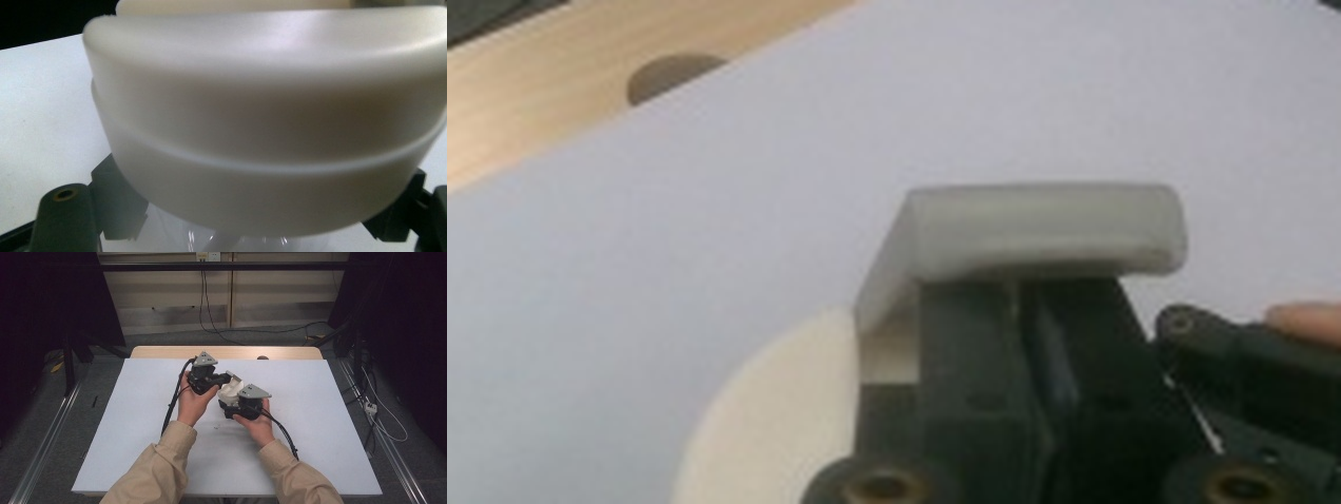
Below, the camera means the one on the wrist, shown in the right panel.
camera depth of point (787, 150): 36.4 cm.
camera depth of the lid at (1041, 224): 9.5 cm.
camera depth of point (519, 344): 29.3 cm.
camera depth of point (973, 53): 41.8 cm.
camera depth of point (842, 191): 35.0 cm.
camera depth of point (550, 154): 35.2 cm.
